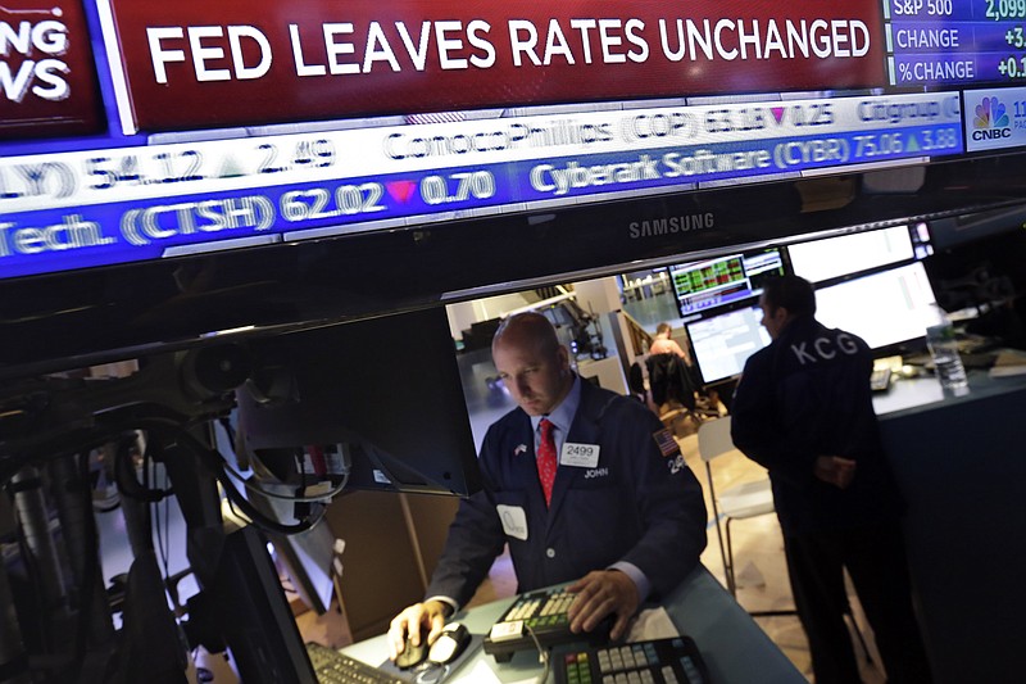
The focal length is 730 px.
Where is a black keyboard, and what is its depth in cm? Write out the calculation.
Location: (538, 624)
Edge pixels: (485, 637), (609, 619)
Size in the image = √((609 - 485)² + (637 - 619)²) = 125 px
Actual size ≈ 19.4 cm
Depth = focal length · actual size / size in the image = 730 · 19.4 / 125 = 113.3 cm
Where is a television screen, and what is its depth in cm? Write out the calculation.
Location: (850, 253)
Edge pixels: (791, 263), (911, 241)
Size in the image = √((911 - 791)² + (263 - 241)²) = 122 px
Actual size ≈ 44.9 cm
Depth = focal length · actual size / size in the image = 730 · 44.9 / 122 = 268.7 cm
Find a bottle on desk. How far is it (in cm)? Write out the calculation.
Location: (947, 354)
Edge pixels: (934, 306), (958, 395)
Size in the image = √((958 - 934)² + (395 - 306)²) = 92 px
Actual size ≈ 26.0 cm
Depth = focal length · actual size / size in the image = 730 · 26.0 / 92 = 206.3 cm
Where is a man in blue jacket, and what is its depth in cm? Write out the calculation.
Location: (568, 508)
Edge pixels: (543, 585), (597, 388)
Size in the image = √((597 - 543)² + (585 - 388)²) = 204 px
Actual size ≈ 40.4 cm
Depth = focal length · actual size / size in the image = 730 · 40.4 / 204 = 144.6 cm
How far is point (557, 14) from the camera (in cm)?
58.4
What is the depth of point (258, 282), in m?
0.535
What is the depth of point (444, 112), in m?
0.561
